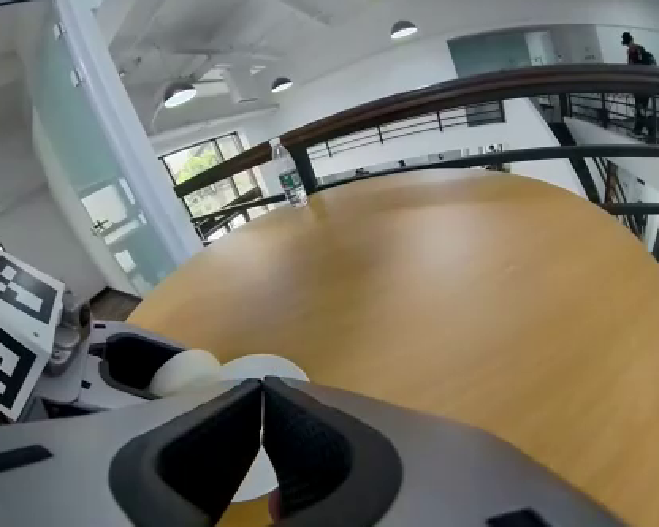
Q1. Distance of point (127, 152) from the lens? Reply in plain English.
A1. Looks like 82.4 centimetres.

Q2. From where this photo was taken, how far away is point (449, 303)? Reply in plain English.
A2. Around 26.6 centimetres.

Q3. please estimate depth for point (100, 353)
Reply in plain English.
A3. 13.3 centimetres.

